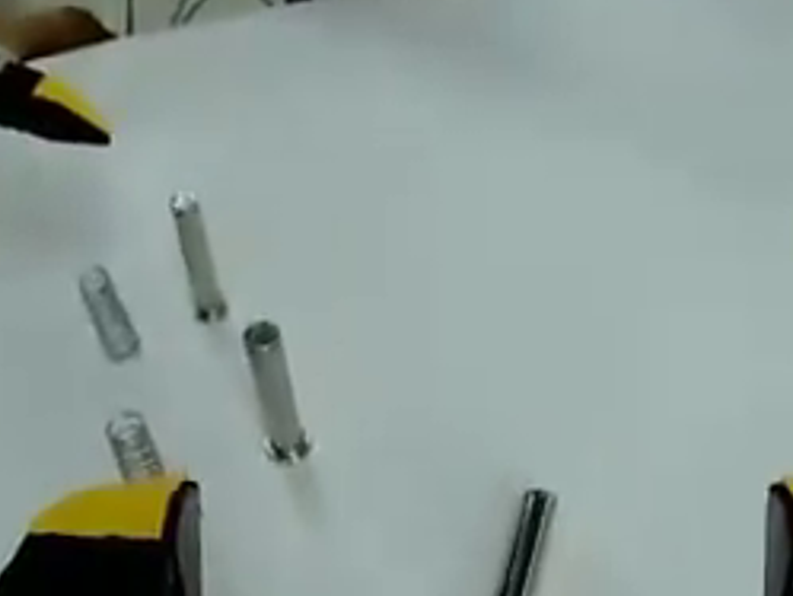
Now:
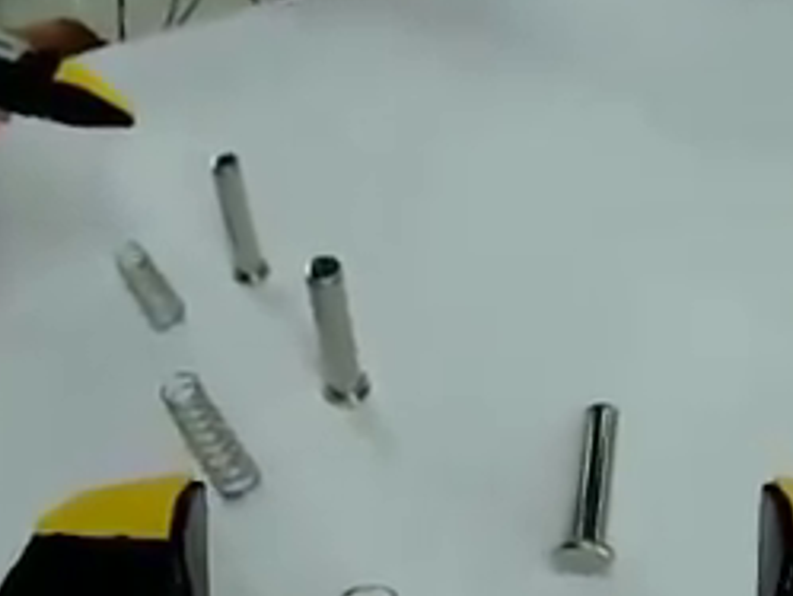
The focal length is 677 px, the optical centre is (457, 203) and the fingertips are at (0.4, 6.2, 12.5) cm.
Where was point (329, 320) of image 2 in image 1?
[268, 383]
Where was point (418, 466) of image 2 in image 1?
[351, 531]
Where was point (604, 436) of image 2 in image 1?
[537, 525]
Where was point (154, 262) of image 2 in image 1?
[116, 290]
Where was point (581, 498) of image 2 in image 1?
[503, 592]
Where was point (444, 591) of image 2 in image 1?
out of view
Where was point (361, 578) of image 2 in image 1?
out of view
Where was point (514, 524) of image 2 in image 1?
out of view
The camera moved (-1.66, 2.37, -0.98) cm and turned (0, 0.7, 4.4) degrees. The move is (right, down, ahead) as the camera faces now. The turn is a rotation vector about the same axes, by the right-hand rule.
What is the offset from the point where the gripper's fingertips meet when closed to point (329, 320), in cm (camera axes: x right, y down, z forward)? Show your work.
Match in image 1: (268, 383)
Lens distortion: too large to triangulate
Depth by eye ≈ 20.9 cm
Right of the camera = (x − centre x) × depth / focal length = (329 − 457) × 20.9 / 677 = -4.0 cm
Down from the camera = (y − centre y) × depth / focal length = (320 − 203) × 20.9 / 677 = 3.6 cm
From the fingertips = (right, down, depth) − fingertips = (-4.0, 3.6, 20.9) − (0.4, 6.2, 12.5) = (-4.4, -2.6, 8.4) cm
Would closing now pinch that exact spot? no
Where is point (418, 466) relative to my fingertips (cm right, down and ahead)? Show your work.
Match in image 1: (351, 531)
Lens distortion: too large to triangulate
Depth by eye ≈ 20.8 cm
Right of the camera ≈ -1.2 cm
Down from the camera ≈ 8.6 cm
From the fingertips = (right, down, depth) − fingertips = (-1.2, 8.6, 20.8) − (0.4, 6.2, 12.5) = (-1.6, 2.4, 8.3) cm
Would closing now pinch that exact spot? no
